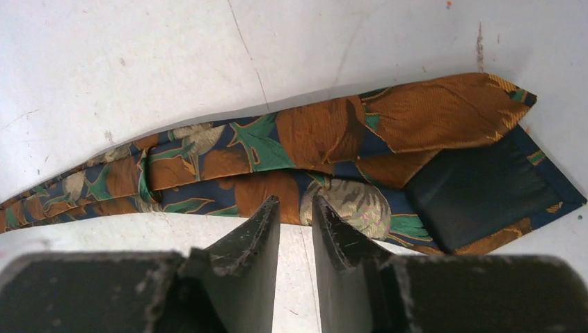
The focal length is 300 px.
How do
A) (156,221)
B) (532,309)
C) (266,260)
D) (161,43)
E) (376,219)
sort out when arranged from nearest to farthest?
(532,309) < (266,260) < (376,219) < (161,43) < (156,221)

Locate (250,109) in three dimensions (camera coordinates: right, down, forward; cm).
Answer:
(-2.8, -3.6, 19.2)

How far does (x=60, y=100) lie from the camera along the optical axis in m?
0.287

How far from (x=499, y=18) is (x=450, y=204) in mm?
85

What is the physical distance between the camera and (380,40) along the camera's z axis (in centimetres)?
14.8

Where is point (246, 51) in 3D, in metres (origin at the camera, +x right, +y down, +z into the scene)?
(-0.029, -0.070, 0.183)

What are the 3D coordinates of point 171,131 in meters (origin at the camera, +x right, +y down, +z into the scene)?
(-0.089, -0.026, 0.219)

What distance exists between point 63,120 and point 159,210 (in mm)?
154

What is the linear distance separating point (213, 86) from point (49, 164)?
0.838ft

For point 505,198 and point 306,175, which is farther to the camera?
point 306,175

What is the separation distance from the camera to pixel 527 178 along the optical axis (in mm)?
133

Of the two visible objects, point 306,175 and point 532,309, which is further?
point 306,175

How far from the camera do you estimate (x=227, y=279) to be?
0.175 feet

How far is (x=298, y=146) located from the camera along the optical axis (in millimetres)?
164

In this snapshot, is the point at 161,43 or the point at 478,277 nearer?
the point at 478,277

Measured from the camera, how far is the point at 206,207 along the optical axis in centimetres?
20.9

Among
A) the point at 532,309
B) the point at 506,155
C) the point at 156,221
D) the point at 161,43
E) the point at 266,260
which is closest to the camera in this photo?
the point at 532,309

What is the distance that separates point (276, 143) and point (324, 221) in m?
0.074

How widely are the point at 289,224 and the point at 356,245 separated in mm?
118

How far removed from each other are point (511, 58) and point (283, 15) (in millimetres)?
114

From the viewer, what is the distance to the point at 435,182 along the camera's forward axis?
0.490 feet

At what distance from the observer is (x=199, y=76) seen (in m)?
0.204

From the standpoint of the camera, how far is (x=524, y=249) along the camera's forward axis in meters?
0.143
